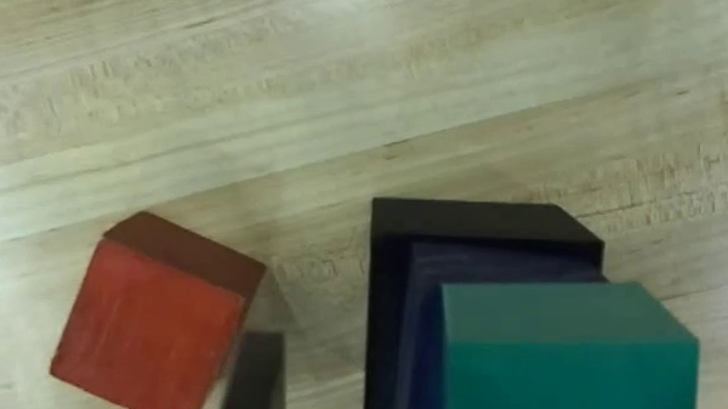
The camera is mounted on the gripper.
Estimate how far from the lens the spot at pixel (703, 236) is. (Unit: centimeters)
Around 31.6 cm.
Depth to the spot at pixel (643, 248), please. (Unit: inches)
Maybe 12.5 in.
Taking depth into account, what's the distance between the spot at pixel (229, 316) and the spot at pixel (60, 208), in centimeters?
My estimate is 9.3 cm.
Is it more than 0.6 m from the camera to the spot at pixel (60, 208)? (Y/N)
N
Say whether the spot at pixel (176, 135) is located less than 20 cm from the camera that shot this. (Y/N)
N
